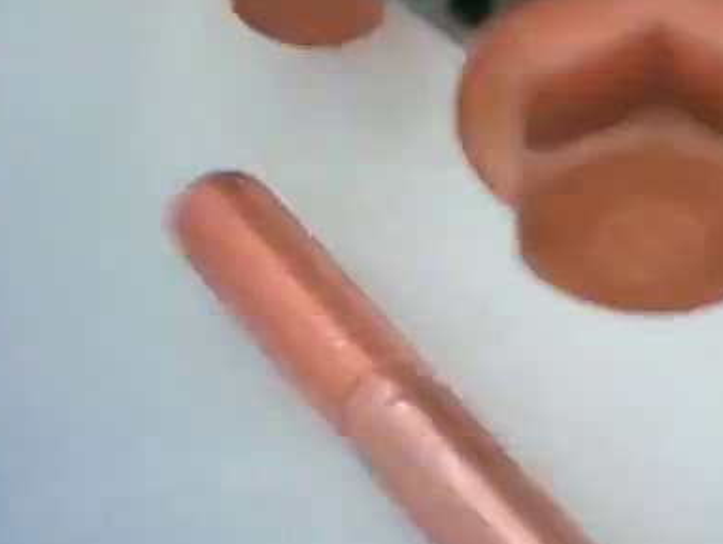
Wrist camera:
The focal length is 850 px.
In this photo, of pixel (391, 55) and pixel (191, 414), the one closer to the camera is pixel (391, 55).
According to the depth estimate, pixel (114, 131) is 17 cm from the camera.
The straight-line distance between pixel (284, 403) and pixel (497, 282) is 6 cm.
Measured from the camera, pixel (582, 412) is 20 cm away.
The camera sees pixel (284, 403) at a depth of 20 cm.
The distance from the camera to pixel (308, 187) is 18 cm.
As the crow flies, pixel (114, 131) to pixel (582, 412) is 12 cm.
